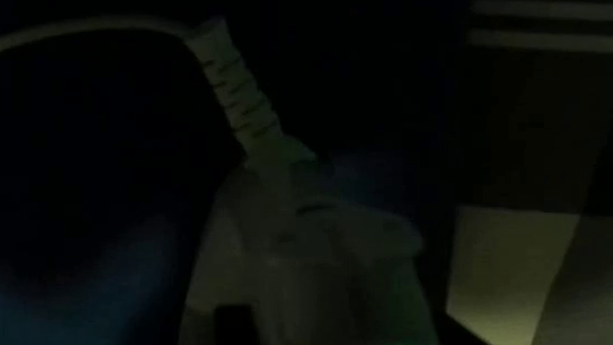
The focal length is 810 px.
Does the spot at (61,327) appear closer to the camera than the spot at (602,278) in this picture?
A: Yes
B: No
A
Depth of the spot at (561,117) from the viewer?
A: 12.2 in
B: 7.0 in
A
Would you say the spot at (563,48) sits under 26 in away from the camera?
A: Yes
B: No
A
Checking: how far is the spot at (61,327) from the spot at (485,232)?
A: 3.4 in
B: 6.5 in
B
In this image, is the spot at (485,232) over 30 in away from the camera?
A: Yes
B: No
B
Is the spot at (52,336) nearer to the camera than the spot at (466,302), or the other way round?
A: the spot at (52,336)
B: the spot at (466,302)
A
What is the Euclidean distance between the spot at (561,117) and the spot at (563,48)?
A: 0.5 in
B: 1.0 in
B
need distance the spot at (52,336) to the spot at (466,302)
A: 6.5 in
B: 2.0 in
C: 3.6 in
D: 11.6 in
A
